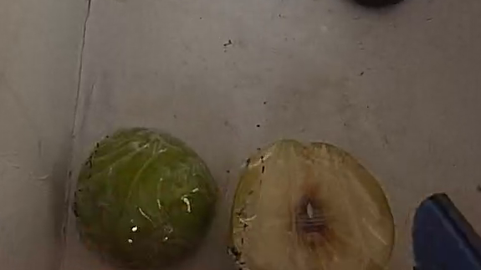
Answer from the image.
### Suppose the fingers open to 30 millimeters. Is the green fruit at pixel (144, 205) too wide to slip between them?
yes

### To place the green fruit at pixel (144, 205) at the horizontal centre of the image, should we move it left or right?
right

